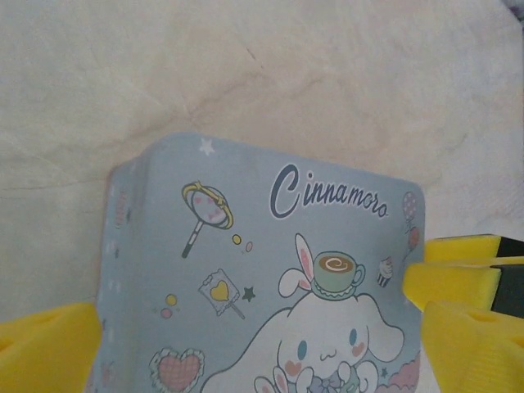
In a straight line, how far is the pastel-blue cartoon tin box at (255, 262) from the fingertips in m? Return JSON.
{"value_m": 0.032}
